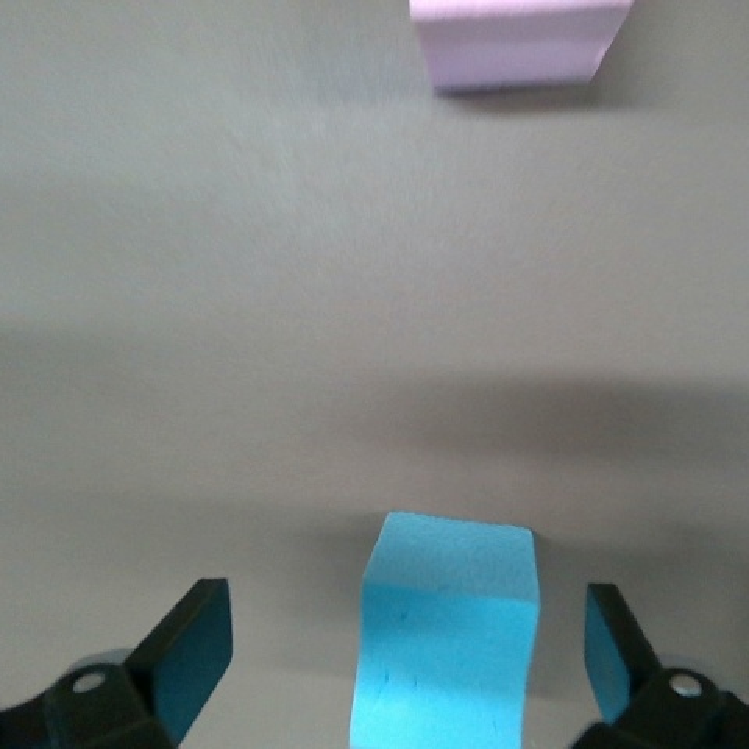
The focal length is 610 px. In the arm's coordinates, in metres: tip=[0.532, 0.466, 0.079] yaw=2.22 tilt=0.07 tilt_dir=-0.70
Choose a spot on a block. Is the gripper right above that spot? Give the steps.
Block: pixel (451, 585)
Where the gripper would land: (440, 492)
Offset right in the picture ≈ 0.008 m
Offset up in the picture ≈ -0.016 m
Picture right, in the arm's axes = (cos(yaw), sin(yaw)) = (cos(2.22), sin(2.22)) = (-0.605, 0.797)
Picture up, in the arm's axes = (-sin(yaw), cos(yaw)) = (-0.797, -0.605)
Move = offset right * picture right + offset up * picture up = 0.008 * (-0.605, 0.797) + (-0.016) * (-0.797, -0.605) = (0.008, 0.016) m
New position = tip + move = (0.532, 0.466) + (0.008, 0.016) = (0.540, 0.482) m
Length of the move = sqrt(0.008^2 + 0.016^2) = 0.018 m
Lined up (within 0.02 m)? 0.018 < 0.02, so yes
